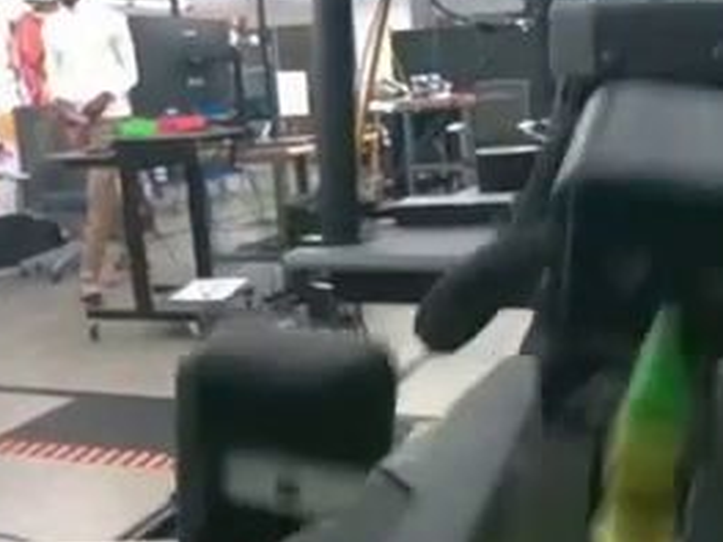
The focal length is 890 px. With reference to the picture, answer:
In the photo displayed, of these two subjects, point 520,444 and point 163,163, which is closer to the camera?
point 520,444

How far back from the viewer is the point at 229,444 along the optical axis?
0.622ft

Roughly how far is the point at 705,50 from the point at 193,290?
451.8cm

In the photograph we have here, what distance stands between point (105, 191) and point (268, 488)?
494.5 centimetres

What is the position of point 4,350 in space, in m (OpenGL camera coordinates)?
(-1.572, -0.355, -4.442)

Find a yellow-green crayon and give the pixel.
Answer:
(630, 496)

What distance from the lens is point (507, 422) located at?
8.4 cm

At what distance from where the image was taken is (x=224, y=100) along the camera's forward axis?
4.453m

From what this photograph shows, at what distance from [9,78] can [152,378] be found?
2.792m

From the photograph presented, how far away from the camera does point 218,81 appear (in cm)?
444.0

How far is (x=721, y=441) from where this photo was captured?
9.5 centimetres

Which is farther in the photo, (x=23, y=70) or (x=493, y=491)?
(x=23, y=70)

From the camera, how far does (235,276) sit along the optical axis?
16.120 feet

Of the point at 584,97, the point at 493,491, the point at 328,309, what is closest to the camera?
the point at 493,491

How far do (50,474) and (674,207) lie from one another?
313.7cm

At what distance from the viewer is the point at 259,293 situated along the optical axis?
15.241 feet

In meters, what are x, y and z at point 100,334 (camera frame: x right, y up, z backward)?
(-1.207, -0.296, -4.597)

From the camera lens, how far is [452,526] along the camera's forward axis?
0.065m
